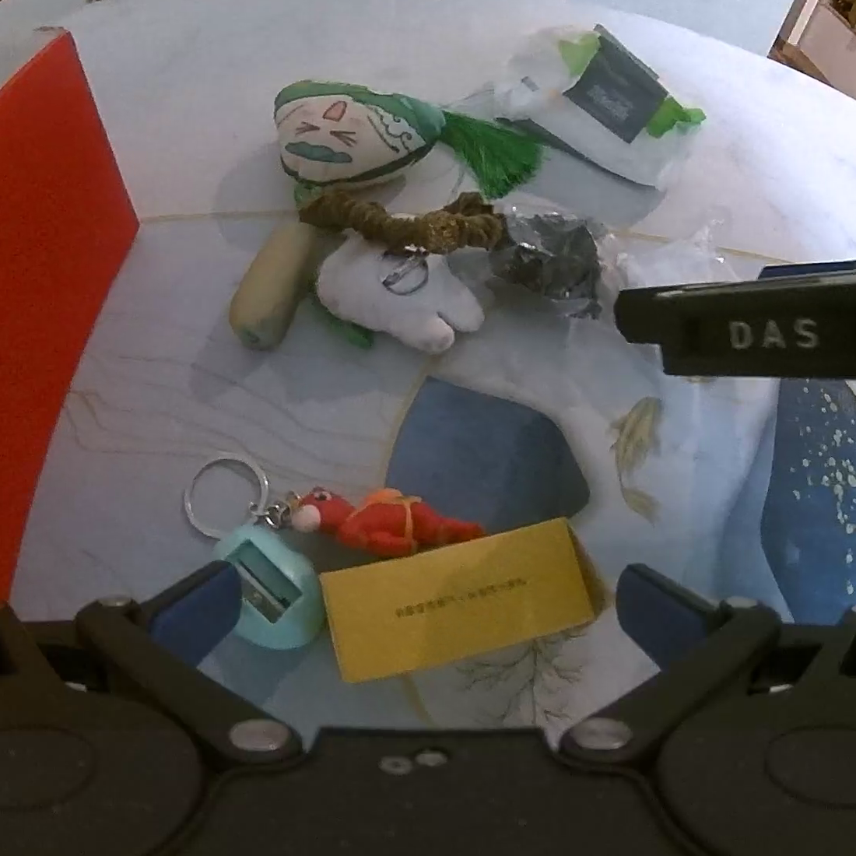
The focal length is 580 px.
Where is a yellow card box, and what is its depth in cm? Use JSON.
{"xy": [457, 607], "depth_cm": 13.4}
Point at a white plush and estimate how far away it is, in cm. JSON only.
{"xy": [399, 292], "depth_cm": 18.5}
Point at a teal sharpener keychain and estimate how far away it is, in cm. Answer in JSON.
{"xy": [271, 595], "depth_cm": 14.6}
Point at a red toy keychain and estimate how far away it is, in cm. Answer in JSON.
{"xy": [391, 521], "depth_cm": 15.4}
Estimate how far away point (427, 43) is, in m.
0.293
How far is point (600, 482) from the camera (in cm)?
18.5
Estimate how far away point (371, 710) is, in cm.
14.9
